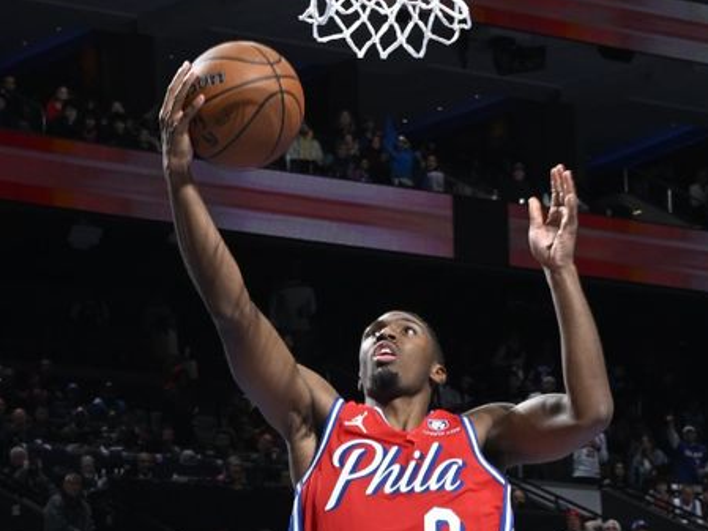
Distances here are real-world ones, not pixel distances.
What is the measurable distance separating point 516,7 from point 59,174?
19.4 feet

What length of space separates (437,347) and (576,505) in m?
16.9

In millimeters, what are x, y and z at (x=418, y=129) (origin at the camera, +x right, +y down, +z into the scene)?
(882, -1849, 30023)

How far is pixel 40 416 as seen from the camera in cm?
1919

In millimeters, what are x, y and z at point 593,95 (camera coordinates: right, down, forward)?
(3183, -2261, 29221)

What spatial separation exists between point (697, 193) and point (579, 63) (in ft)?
7.33

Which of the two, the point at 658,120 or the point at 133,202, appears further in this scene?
the point at 658,120

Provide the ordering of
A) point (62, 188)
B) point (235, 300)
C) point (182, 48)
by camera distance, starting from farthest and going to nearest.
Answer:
point (182, 48), point (62, 188), point (235, 300)

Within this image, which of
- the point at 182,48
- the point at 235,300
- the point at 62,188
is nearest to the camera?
the point at 235,300

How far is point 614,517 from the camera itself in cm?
2272

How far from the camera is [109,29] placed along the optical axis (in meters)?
26.2

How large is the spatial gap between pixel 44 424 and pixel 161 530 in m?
1.90

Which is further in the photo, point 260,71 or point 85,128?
point 85,128

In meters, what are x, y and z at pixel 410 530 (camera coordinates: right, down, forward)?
(0.14, 0.64, 5.35)

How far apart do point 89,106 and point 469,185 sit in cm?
468

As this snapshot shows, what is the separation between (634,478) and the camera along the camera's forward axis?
23173mm

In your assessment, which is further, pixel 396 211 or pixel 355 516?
pixel 396 211

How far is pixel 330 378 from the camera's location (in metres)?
24.9

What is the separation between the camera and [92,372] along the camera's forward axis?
23.5 metres

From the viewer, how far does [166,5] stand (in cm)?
2578

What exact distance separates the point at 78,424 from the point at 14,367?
284 cm

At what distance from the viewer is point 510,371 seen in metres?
25.6

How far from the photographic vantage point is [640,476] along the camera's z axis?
75.8 feet
